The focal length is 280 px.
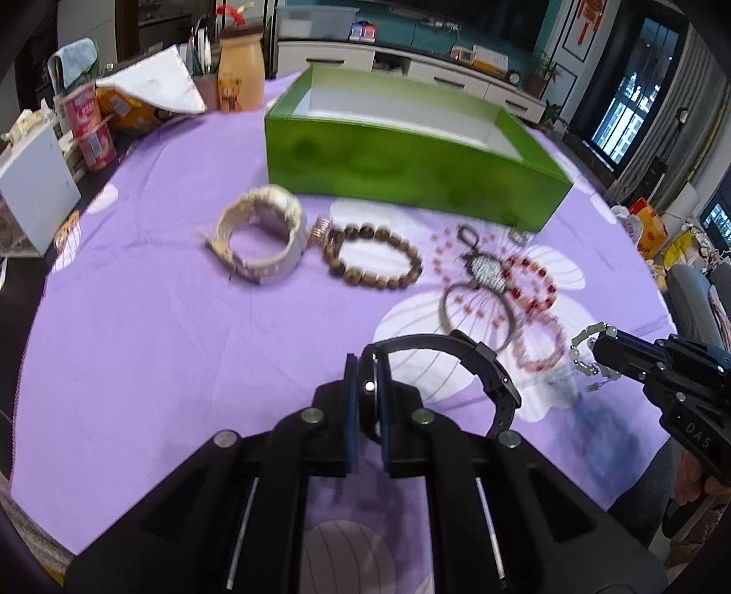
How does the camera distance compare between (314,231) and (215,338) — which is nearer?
(215,338)

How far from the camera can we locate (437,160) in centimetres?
19.7

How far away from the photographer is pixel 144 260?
6.55 inches

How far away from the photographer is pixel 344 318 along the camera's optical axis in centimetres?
17.1

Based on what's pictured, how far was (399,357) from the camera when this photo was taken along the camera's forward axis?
163 mm

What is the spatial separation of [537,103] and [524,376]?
245.4cm

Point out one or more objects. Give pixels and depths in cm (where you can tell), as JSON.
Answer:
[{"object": "brown wooden bead bracelet", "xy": [373, 263]}, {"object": "purple cloth", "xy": [160, 320], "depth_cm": 14.6}, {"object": "cream watch", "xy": [263, 238], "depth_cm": 19.5}, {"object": "matte black watch", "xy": [450, 366], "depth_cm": 16.5}, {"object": "glossy green rectangular box", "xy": [411, 165], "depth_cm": 20.2}]

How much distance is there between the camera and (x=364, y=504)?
113 mm

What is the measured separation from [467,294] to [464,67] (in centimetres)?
199.7

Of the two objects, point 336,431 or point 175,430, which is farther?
point 175,430

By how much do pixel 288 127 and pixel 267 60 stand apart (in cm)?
189.1

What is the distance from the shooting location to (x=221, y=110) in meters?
0.31

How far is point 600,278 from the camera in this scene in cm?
24.7

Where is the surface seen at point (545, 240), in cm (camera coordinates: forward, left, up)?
(25.9, -19.8, 5.5)

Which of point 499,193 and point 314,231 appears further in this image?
point 499,193

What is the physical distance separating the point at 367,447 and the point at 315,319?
81mm

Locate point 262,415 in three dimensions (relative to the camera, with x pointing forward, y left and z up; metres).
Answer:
(0.131, 0.055, -0.066)

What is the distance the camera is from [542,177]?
0.20 metres
